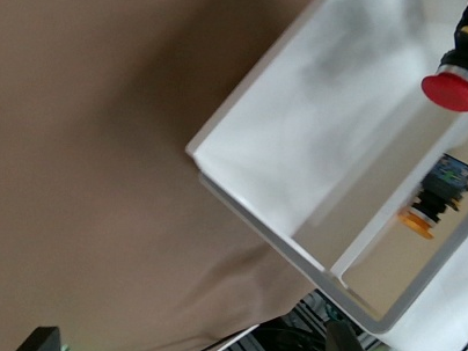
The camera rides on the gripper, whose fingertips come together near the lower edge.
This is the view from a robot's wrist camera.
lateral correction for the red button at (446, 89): Right.
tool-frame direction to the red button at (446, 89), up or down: Up.
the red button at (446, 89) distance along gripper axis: 8 inches.
